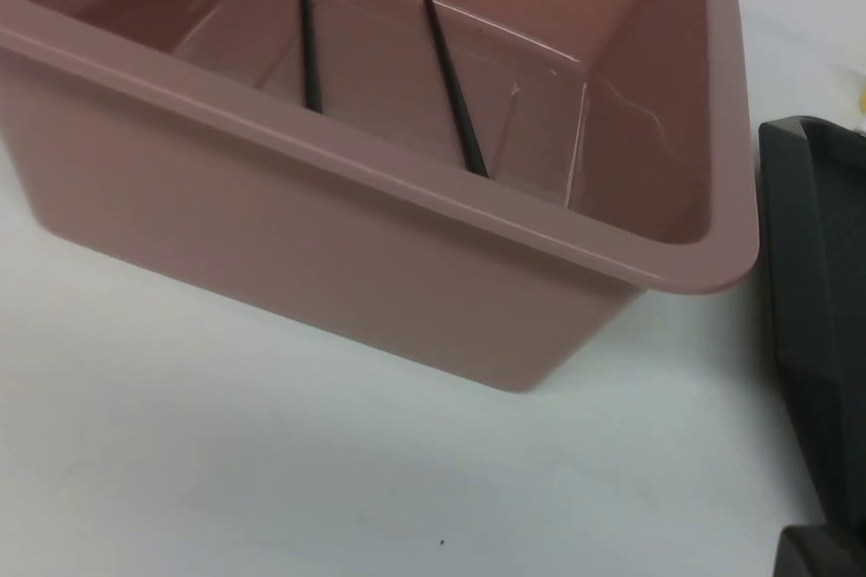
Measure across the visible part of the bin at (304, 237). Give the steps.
Real size ≈ 19.8 cm
Opposite edges: (25, 194), (753, 194)
Size in pixels = 753 - 25 = 728 px
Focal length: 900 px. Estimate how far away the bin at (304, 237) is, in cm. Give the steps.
Distance = focal length * real size / size in pixels = 900 * 19.8 / 728 = 24.5 cm
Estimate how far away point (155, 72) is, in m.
0.19
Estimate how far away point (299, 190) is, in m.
0.22
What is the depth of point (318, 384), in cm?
26.8
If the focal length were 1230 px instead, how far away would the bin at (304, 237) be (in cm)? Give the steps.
Distance = focal length * real size / size in pixels = 1230 * 19.8 / 728 = 33.5 cm
